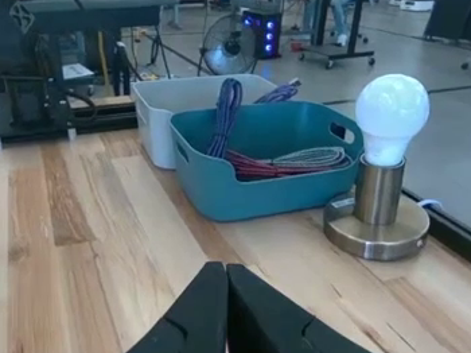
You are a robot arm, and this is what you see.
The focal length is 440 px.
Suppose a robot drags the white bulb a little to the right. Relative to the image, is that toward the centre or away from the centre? away from the centre
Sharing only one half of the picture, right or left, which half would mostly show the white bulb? right
